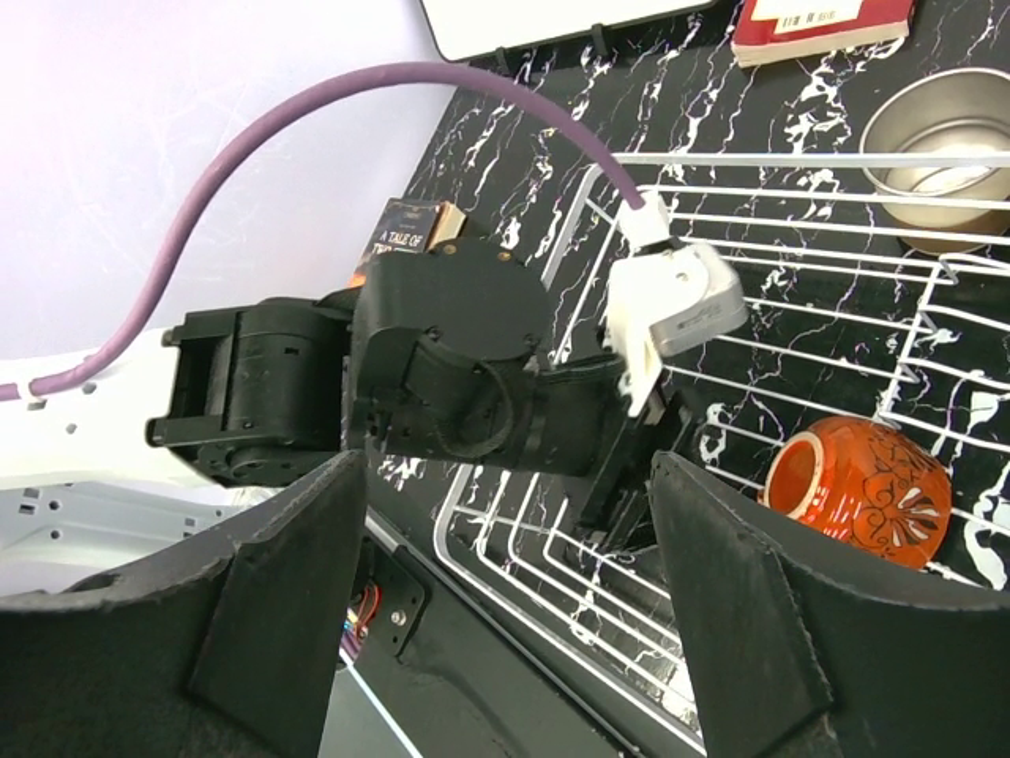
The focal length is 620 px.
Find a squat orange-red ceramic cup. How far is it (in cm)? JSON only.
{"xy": [846, 477], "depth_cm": 28.5}
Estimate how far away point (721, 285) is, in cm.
25.7
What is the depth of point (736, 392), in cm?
44.3
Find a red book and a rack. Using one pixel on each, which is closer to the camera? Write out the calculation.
Red book: at (777, 30), depth ≈ 49.7 cm
Rack: at (871, 327), depth ≈ 39.8 cm
Comparison: 39.8 < 49.7
Answer: rack
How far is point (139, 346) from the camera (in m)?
0.272
